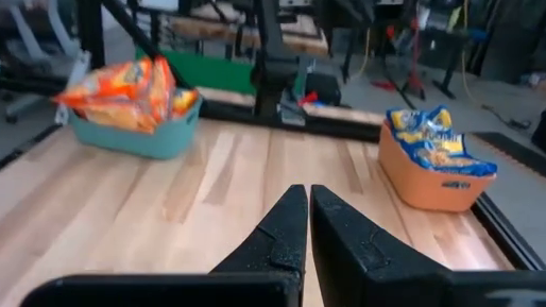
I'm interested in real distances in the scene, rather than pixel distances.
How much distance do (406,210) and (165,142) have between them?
39.6 centimetres

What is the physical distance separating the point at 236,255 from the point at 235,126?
66.9cm

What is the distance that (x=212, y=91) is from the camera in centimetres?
89.0

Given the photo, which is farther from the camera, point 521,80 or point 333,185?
point 521,80

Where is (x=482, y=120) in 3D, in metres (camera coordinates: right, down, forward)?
(2.281, -0.357, 3.713)

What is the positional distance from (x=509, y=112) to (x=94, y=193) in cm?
458.8

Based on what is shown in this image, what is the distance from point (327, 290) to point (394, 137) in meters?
0.561

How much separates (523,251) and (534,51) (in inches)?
216.37

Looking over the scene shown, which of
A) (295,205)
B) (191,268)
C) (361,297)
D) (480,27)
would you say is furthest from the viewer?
(480,27)

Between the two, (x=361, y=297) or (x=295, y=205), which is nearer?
(x=361, y=297)

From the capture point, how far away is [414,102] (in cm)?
380.5

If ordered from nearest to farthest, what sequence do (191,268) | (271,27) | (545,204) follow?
(191,268) → (271,27) → (545,204)

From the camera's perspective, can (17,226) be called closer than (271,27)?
Yes

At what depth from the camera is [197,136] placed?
0.663 meters

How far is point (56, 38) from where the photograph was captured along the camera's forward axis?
2.316 metres

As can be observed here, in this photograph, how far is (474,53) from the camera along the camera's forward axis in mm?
4731

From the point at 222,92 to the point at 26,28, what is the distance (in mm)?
2094

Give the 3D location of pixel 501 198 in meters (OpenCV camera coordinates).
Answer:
(1.556, 0.304, 2.324)

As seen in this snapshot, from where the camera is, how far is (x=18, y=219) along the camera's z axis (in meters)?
0.415

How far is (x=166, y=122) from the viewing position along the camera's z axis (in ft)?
1.767

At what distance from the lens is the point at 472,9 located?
4.451 metres

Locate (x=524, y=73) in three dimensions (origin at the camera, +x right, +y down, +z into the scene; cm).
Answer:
(352.5, -111.6, 475.3)

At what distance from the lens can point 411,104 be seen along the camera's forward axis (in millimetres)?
3713
